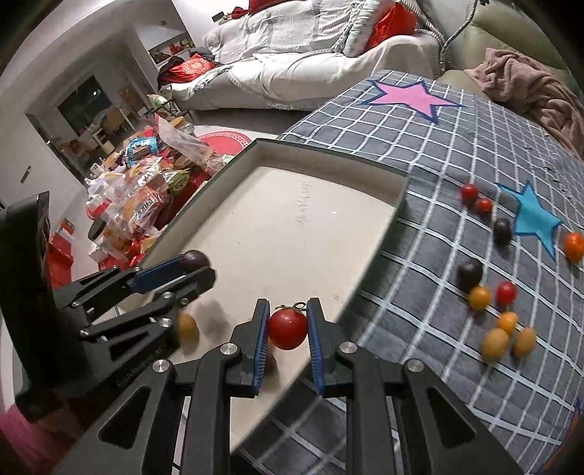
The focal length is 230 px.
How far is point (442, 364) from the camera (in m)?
0.125
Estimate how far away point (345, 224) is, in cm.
21.1
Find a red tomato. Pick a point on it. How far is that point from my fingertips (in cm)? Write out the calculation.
Where the fingertips would meet: at (288, 311), depth ~ 12.9 cm
Red tomato: at (287, 328), depth ~ 10.4 cm
Ahead = object depth - fingertip depth = 10.4 - 12.9 = -2.5 cm
Right of the fingertips ~ 0.0 cm
Down from the fingertips ~ 0.1 cm
Distance = sqrt(ahead**2 + right**2 + down**2) = sqrt((-2.5)**2 + 0.0**2 + 0.1**2) = 2.5 cm
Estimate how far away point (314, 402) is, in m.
0.141
